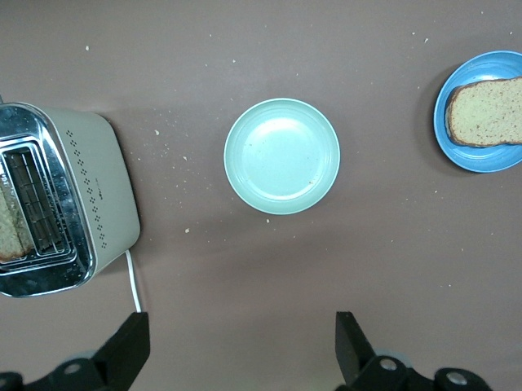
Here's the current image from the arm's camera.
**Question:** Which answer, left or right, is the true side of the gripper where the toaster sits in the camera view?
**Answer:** left

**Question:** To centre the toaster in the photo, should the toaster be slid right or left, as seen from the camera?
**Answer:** right

